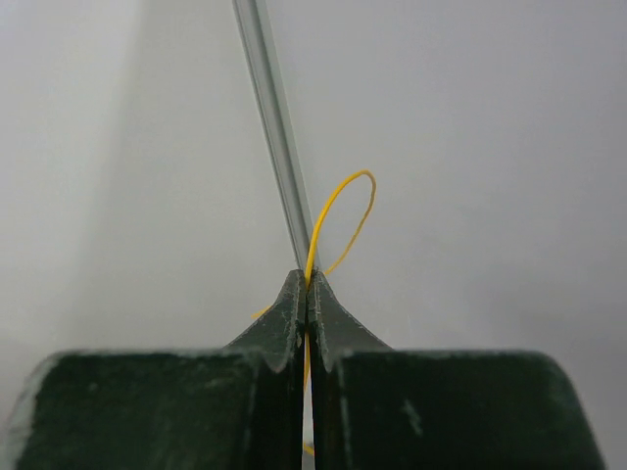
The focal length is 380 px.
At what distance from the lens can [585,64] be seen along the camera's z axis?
165mm

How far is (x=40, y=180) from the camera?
1.420 ft

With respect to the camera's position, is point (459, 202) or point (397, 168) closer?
point (459, 202)

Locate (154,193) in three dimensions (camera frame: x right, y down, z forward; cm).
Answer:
(-20.0, -5.4, 48.5)

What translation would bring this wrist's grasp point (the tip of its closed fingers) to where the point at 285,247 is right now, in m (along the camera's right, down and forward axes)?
(-0.038, 0.000, 0.437)

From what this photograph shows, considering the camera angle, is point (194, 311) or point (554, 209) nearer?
point (554, 209)

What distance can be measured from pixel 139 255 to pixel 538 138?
47.2 cm

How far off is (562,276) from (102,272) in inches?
19.83

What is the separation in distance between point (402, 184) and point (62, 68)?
37.4 cm

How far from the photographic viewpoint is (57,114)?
0.414 meters

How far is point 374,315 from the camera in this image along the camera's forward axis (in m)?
0.436

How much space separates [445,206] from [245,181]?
318 millimetres

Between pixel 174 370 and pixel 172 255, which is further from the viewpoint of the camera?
pixel 172 255

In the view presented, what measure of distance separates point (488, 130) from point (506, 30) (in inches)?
2.04

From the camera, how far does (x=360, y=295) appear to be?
1.495 ft

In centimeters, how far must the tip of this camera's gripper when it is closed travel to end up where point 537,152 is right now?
14.3

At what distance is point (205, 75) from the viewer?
17.93 inches

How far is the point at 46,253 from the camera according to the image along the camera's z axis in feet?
1.521

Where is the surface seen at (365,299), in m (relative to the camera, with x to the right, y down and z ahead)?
(0.063, 0.074, 0.444)

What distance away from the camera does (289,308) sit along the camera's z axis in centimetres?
10.5

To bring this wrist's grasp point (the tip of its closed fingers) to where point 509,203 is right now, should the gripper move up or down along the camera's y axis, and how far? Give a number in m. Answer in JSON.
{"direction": "up", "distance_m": 0.037}

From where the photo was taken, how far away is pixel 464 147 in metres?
0.239

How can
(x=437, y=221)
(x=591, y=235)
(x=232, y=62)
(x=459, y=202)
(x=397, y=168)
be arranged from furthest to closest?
(x=232, y=62), (x=397, y=168), (x=437, y=221), (x=459, y=202), (x=591, y=235)

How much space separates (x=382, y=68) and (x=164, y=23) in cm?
27.7

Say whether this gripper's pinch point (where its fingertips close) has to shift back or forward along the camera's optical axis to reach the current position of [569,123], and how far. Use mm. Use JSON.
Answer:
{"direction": "forward", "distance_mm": 30}

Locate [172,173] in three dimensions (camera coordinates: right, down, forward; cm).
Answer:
(-17.6, -7.8, 48.5)

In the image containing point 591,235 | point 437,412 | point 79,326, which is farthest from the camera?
point 79,326
